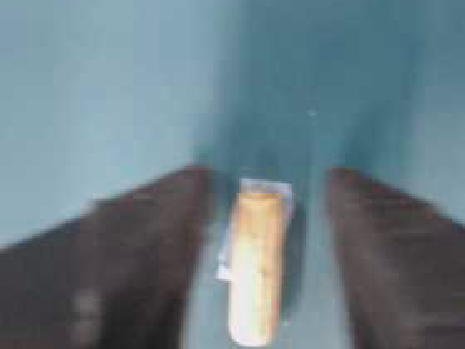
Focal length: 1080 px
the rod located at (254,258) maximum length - 2.7 cm
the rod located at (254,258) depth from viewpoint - 17.8 cm
